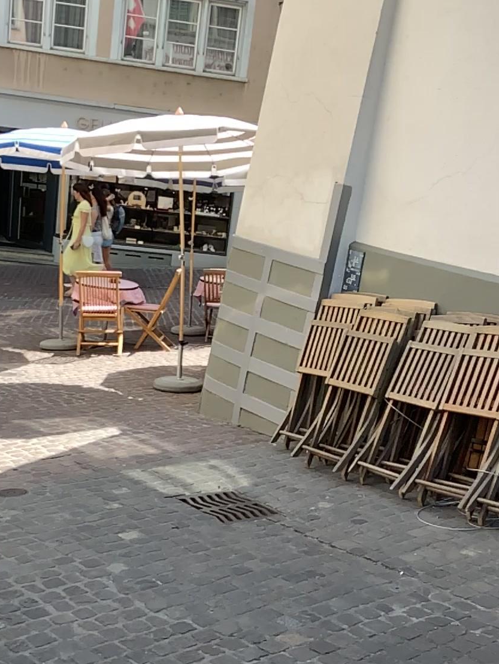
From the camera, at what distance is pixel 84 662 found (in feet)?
10.4

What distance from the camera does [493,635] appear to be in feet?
11.4

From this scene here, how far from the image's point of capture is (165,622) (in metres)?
3.51

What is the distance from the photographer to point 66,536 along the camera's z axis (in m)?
4.41

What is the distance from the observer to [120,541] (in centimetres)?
437

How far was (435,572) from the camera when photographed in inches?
162

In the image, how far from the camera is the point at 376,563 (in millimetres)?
4205
